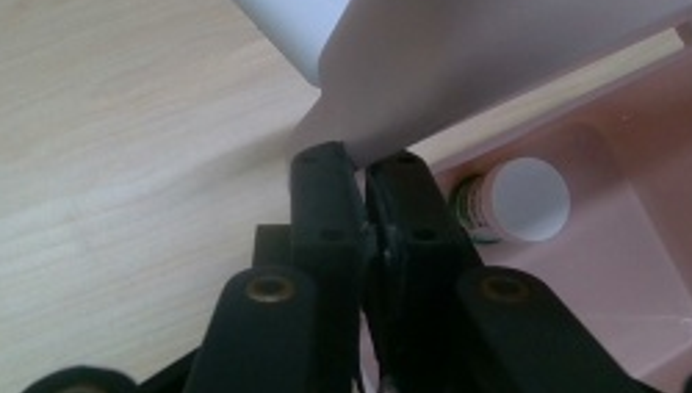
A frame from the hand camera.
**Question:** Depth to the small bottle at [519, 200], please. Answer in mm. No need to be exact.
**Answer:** 290 mm, roughly.

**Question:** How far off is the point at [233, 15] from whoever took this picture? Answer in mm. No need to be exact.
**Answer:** Looks like 333 mm.

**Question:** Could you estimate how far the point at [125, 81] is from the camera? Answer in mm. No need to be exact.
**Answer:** It's about 315 mm away.

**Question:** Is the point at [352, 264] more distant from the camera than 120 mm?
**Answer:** No

